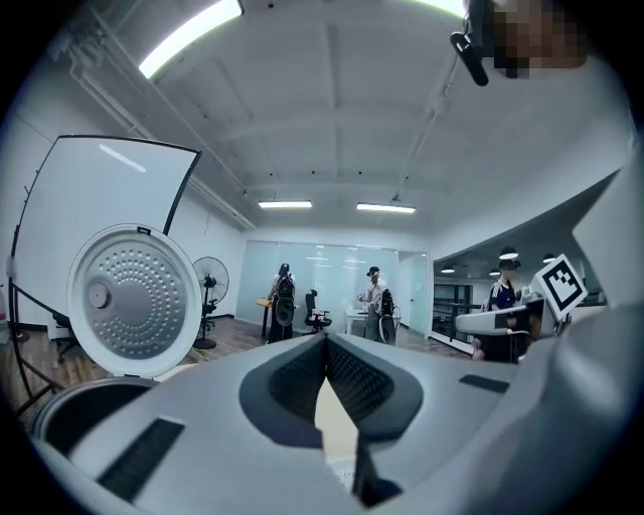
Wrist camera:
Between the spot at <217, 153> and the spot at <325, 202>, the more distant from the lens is the spot at <325, 202>.
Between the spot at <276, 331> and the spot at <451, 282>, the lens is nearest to the spot at <276, 331>.
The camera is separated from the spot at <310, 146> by 253 cm.
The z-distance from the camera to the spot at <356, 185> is 314 cm.
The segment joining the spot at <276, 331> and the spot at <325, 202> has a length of 346 cm.
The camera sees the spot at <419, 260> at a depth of 403 cm.
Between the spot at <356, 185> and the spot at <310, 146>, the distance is 129 cm.
